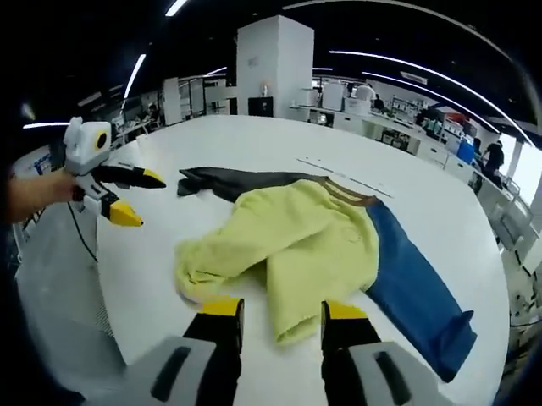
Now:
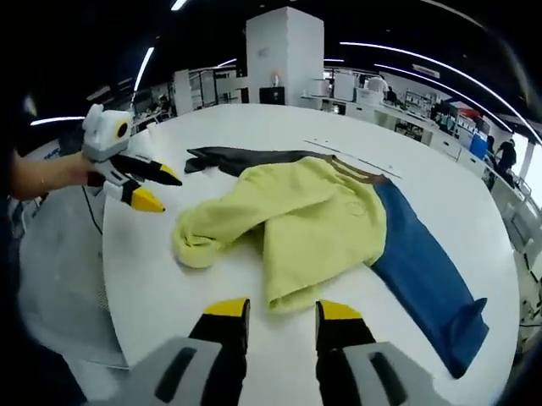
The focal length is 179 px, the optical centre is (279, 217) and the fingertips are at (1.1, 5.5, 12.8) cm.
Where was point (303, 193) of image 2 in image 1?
[301, 223]
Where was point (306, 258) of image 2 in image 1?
[307, 291]
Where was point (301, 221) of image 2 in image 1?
[300, 251]
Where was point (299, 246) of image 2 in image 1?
[301, 280]
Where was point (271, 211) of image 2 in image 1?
[272, 245]
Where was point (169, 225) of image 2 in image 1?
[169, 257]
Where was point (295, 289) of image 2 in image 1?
[298, 321]
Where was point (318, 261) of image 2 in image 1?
[318, 293]
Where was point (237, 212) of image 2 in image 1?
[239, 248]
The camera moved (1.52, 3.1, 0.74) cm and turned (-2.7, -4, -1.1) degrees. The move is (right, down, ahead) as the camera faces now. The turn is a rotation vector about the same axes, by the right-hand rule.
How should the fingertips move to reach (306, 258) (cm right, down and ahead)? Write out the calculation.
Same point in image 1: (307, 291)
Lens distortion: too large to triangulate
Depth ≈ 17.5 cm
Right of the camera = (x - centre x) · depth / focal length = (306 - 279) · 17.5 / 179 = 2.6 cm
Down from the camera = (y - centre y) · depth / focal length = (258 - 217) · 17.5 / 179 = 4.0 cm
From the fingertips = (right, down, depth) - fingertips = (2.6, 4.0, 17.5) - (1.1, 5.5, 12.8) = (1.5, -1.5, 4.7) cm
Is that point where the fingertips would close? no
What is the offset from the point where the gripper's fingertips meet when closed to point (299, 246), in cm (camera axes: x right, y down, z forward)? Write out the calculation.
Same point in image 1: (301, 280)
Lens distortion: too large to triangulate
Depth ≈ 18.2 cm
Right of the camera = (x - centre x) · depth / focal length = (299 - 279) · 18.2 / 179 = 2.0 cm
Down from the camera = (y - centre y) · depth / focal length = (246 - 217) · 18.2 / 179 = 2.9 cm
From the fingertips = (right, down, depth) - fingertips = (2.0, 2.9, 18.2) - (1.1, 5.5, 12.8) = (0.9, -2.6, 5.4) cm
Is that point where the fingertips would close? no
